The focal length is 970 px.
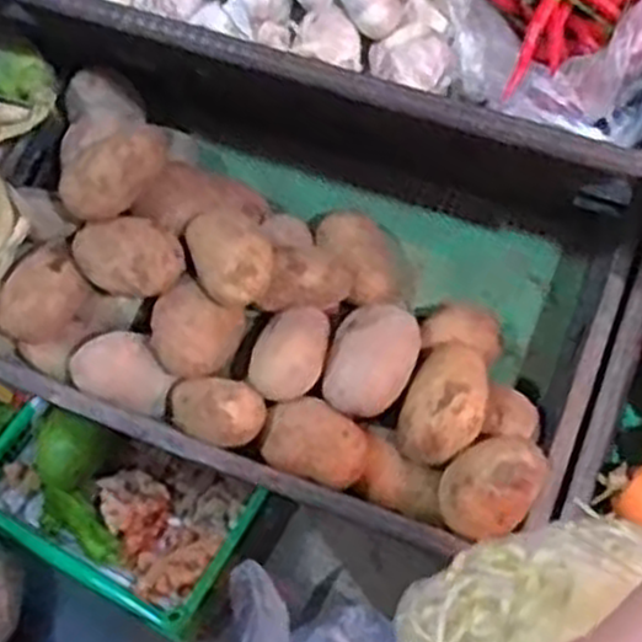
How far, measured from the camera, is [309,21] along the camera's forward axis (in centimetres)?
71.1

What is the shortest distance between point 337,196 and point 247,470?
1.086ft

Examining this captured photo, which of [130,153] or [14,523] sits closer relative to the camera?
[130,153]

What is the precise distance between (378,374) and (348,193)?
27.4cm

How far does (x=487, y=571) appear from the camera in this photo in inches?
19.10

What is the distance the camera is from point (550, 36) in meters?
0.656

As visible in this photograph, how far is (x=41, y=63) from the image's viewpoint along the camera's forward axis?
2.932 ft

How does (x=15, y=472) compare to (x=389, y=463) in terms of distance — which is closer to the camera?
(x=389, y=463)

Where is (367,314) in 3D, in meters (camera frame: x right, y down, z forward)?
(0.039, -0.006, 0.828)

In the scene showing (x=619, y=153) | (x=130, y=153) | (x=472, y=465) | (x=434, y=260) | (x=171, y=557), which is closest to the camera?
(x=619, y=153)

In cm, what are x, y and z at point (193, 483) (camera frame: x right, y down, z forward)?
(-18.9, 24.1, 144.6)

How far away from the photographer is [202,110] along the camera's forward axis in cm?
106.0

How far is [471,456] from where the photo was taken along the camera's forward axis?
748 millimetres

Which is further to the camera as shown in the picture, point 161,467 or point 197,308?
point 161,467

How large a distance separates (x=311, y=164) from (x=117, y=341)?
32.5cm

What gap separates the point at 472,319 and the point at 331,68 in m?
0.276

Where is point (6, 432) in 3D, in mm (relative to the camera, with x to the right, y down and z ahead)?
(-471, 167, 1459)

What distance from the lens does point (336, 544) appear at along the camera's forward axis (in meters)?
1.422

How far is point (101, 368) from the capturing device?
84.5 cm

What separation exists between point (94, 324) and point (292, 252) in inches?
8.24

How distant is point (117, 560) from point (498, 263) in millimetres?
743

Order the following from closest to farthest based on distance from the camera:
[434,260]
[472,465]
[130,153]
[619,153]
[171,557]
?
[619,153]
[472,465]
[130,153]
[434,260]
[171,557]

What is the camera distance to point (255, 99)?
104.6 centimetres
